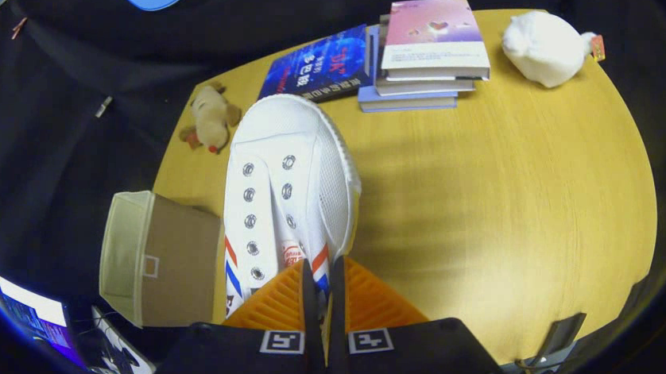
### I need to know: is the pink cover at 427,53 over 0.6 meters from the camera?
Nope

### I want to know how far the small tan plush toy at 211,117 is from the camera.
0.557 meters

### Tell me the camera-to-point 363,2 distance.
0.501 meters

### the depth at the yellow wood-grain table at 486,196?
0.302 meters

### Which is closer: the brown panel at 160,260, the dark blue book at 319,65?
The brown panel

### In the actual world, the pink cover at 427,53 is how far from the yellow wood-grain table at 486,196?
0.247 meters

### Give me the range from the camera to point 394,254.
0.329 meters

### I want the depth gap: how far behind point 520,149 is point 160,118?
0.687 meters

